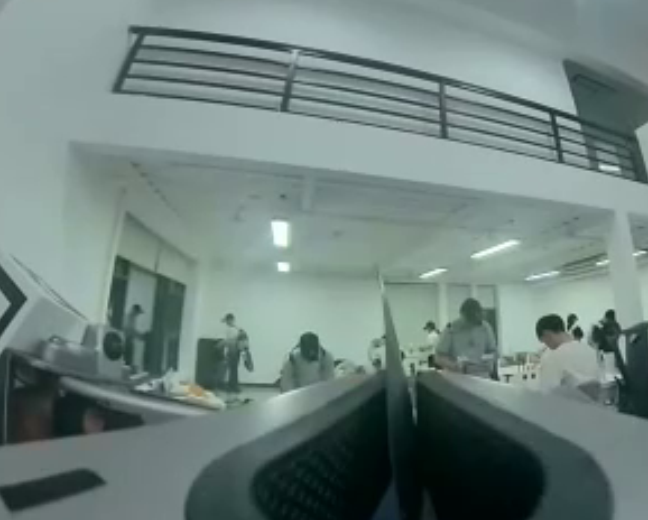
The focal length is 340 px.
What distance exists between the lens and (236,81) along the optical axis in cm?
309.1

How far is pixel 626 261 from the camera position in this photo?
2.963 m

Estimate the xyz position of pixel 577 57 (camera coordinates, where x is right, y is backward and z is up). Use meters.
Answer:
(3.892, -3.733, 3.150)

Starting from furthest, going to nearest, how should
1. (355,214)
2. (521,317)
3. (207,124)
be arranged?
(521,317)
(355,214)
(207,124)

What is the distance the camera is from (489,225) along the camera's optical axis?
430.7cm

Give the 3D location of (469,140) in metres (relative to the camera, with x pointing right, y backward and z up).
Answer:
(1.569, -3.296, 1.301)

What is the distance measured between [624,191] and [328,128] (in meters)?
3.739

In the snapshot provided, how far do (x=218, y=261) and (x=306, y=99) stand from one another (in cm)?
508.2

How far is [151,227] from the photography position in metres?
4.974

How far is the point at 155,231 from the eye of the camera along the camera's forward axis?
17.105 ft

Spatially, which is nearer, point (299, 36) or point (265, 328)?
point (299, 36)

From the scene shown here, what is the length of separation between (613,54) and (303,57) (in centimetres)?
532.1

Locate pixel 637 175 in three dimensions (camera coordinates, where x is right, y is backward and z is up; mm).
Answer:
(4579, -3538, 1109)

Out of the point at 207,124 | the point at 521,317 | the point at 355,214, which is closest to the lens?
the point at 207,124

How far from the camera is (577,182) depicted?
3.037 m

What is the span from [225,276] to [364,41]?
18.053 ft

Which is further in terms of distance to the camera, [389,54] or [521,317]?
[521,317]

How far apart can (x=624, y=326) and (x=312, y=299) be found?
5766 millimetres

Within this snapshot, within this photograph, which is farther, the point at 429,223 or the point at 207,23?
the point at 429,223

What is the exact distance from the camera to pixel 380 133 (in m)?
2.867

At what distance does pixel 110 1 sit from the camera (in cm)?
243.0

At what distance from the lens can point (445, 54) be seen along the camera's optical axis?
11.428 feet

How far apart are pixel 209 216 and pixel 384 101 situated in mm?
3160
